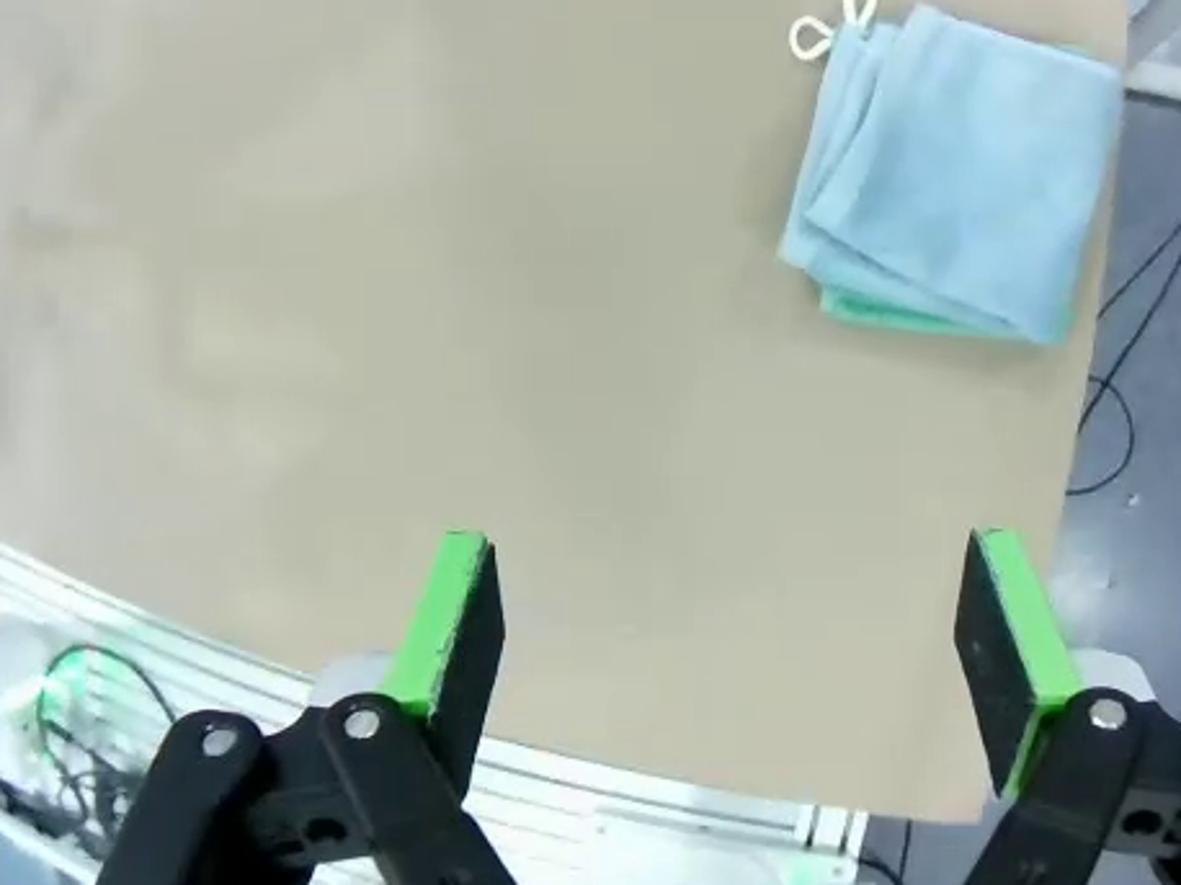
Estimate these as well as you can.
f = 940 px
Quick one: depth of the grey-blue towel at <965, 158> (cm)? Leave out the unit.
55.9
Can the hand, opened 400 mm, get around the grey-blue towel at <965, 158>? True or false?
true
